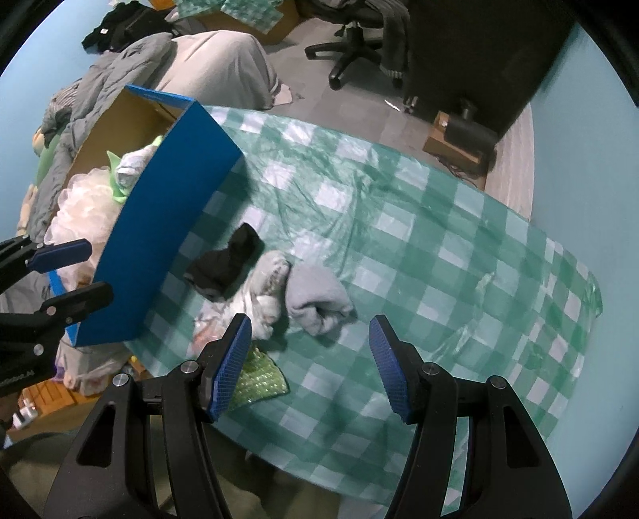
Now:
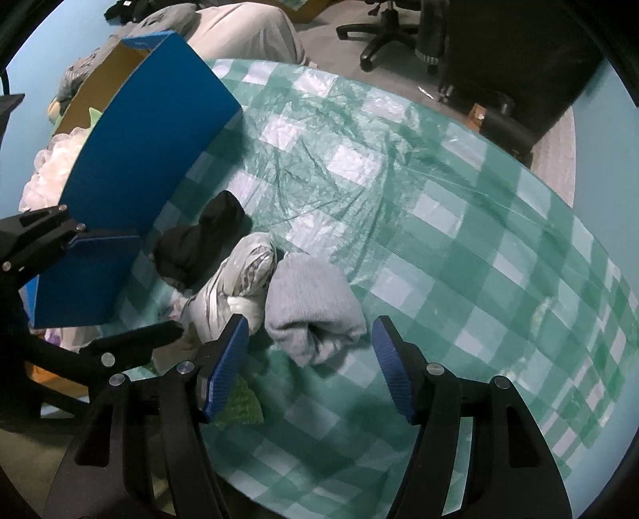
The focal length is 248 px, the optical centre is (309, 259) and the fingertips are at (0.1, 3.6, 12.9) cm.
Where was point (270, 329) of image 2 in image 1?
[293, 309]
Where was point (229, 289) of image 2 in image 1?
[258, 290]
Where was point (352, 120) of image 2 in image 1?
[329, 163]
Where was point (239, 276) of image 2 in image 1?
[265, 280]
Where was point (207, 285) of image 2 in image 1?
[241, 290]
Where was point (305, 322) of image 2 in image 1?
[314, 302]
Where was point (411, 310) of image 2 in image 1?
[382, 292]
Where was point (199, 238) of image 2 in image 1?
[229, 259]
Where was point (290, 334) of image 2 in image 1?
[305, 311]
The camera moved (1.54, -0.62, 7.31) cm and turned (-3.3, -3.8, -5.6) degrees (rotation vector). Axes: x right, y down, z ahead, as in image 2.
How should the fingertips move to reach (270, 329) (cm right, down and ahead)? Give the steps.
Same point in image 1: (293, 309)
Lens distortion: small
Without the rotation = (293, 309) rotated by (3.3, 3.8, 5.6) degrees = (305, 293)
Shift in y = 293 − 329 = -36 px
Pixels from centre = 293 − 259 = 34 px
Depth = (focal length × move down − pixels from centre × move ahead) / shift = (248 × (-0.62) − 34 × 7.31) / (-36) = (-153.76 − 248.54) / (-36) = -402.3 / (-36) = 11.2 cm
Right of the camera = (x − centre x) × depth / focal length = (270 − 309) × 11.2 / 248 = -1.8 cm
Down from the camera = (y − centre y) × depth / focal length = (329 − 259) × 11.2 / 248 = 3.2 cm
Offset = (right, down, depth) − fingertips = (-1.8, 3.2, 11.2) − (0.1, 3.6, 12.9) = (-1.9, -0.4, -1.7) cm
Would closing now pinch that exact spot? yes
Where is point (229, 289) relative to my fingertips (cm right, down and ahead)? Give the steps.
Same point in image 1: (258, 290)
Lens distortion: small
Without the rotation = (258, 290) rotated by (3.3, 3.8, 5.6) degrees = (273, 271)
Shift in x = 273 − 229 = 44 px
Pixels from centre = 273 − 309 = -36 px
Depth = (focal length × move right − pixels from centre × move ahead) / shift = (248 × 1.54 − (-36) × 7.31) / 44 = (381.92 − (-263.16)) / 44 = 645.08 / 44 = 14.7 cm
Right of the camera ≈ -4.9 cm
Down from the camera ≈ 1.9 cm
Offset = (right, down, depth) − fingertips = (-4.9, 1.9, 14.7) − (0.1, 3.6, 12.9) = (-5.0, -1.7, 1.8) cm
Would closing now pinch that exact spot? no
